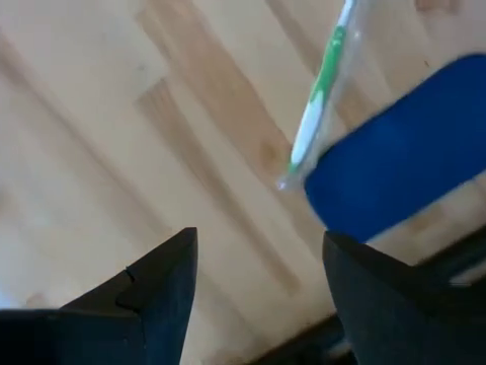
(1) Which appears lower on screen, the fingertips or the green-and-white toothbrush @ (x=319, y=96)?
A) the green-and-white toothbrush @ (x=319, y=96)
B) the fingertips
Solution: B
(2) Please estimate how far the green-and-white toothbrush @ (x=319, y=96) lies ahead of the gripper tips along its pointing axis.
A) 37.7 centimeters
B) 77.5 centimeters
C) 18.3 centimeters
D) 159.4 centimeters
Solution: C
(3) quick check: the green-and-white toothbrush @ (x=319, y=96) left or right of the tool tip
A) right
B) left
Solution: A
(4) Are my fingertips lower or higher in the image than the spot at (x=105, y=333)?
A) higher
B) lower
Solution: A
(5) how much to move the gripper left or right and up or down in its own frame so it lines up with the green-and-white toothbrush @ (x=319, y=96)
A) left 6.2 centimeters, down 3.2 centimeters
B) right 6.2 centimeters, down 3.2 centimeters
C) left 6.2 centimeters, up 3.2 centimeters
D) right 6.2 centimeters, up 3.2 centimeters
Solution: D
